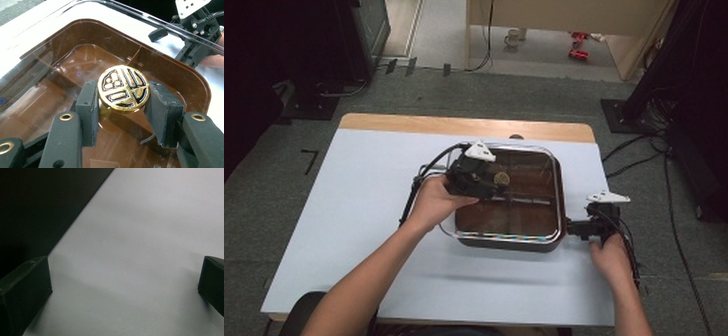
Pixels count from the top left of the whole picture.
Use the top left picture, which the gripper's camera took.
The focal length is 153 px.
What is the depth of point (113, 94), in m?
0.094
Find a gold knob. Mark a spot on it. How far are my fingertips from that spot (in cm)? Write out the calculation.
Where the fingertips would meet: pixel (122, 94), depth ≈ 11.4 cm
Gold knob: pixel (123, 87), depth ≈ 9.6 cm
Forward = object depth − fingertip depth = 9.6 − 11.4 = -1.8 cm
Right of the fingertips ≈ -0.1 cm
Down from the fingertips ≈ -0.5 cm
Total distance = √(forward² + right² + down²) = √((-1.8)² + (-0.1)² + (-0.5)²) = 1.9 cm
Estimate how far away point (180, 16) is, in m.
0.250
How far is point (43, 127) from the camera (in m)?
0.223
